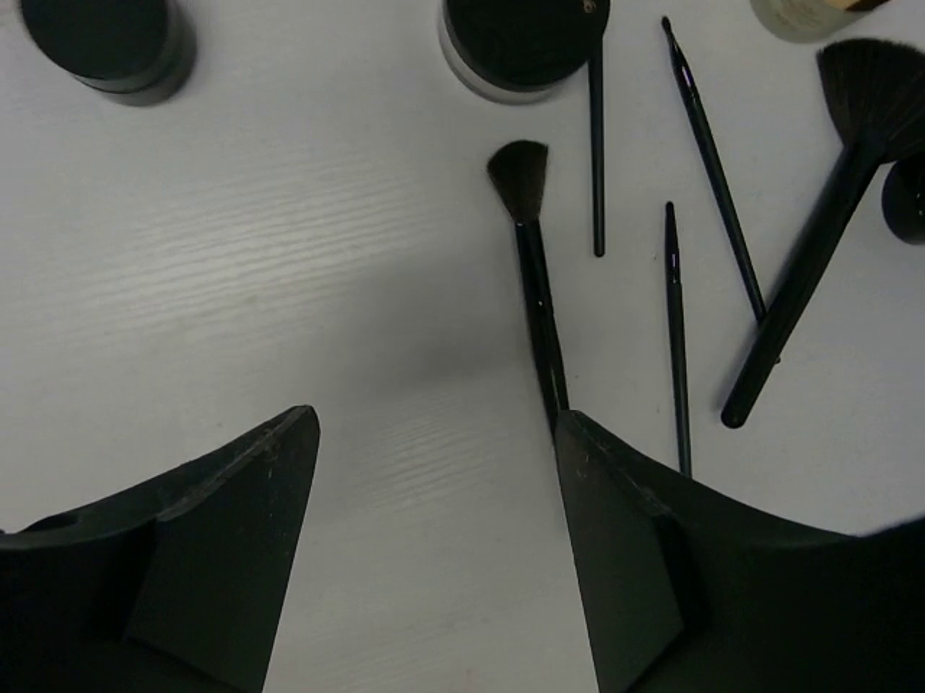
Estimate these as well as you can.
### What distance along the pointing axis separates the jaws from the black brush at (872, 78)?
16.8 centimeters.

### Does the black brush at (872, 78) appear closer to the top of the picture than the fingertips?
Yes.

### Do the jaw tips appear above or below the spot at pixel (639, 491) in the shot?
Above.

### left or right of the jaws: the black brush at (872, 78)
Right.

